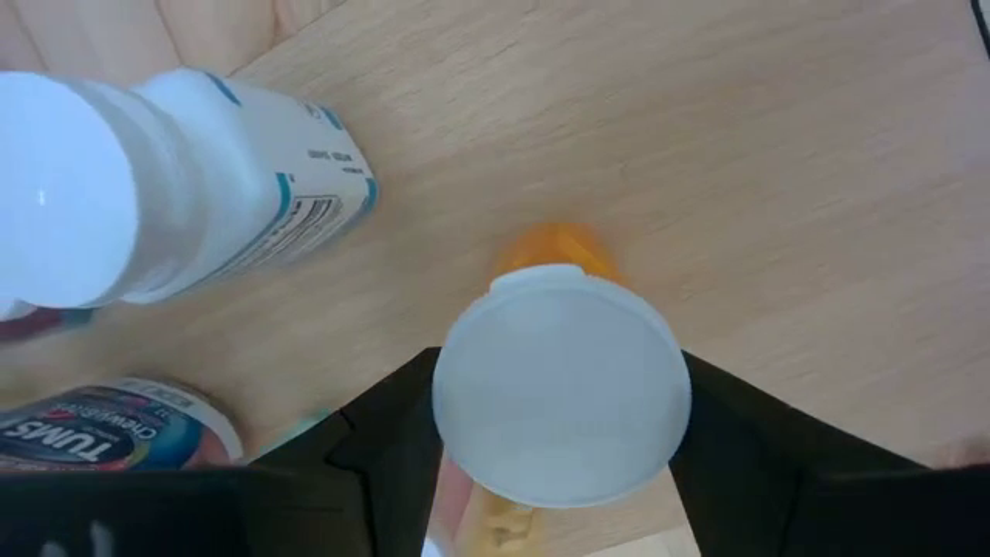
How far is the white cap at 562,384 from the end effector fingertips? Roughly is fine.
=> approximately 0.03m
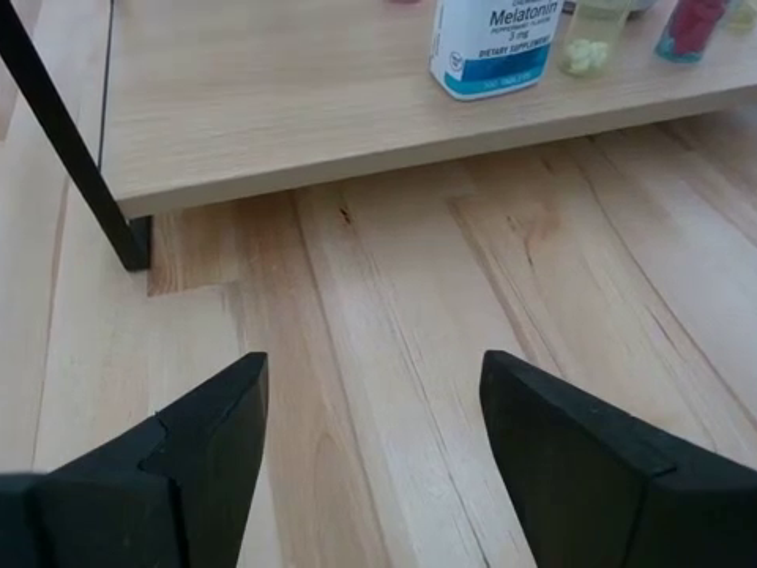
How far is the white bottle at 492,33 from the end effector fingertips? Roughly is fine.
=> approximately 0.17m
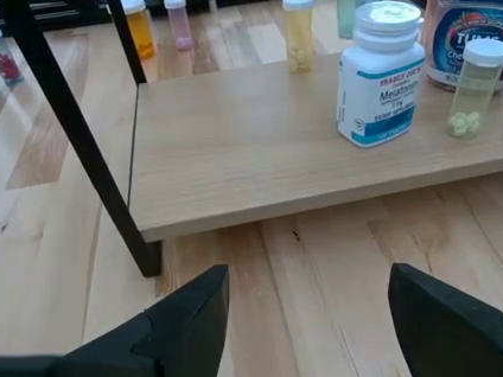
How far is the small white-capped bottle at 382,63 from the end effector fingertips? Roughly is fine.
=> approximately 0.17m
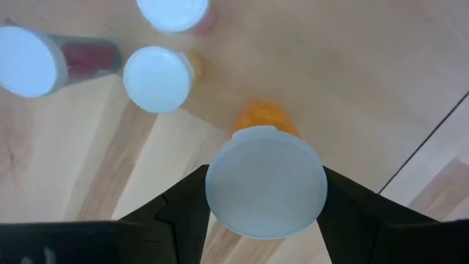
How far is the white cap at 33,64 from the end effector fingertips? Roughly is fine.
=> approximately 0.10m
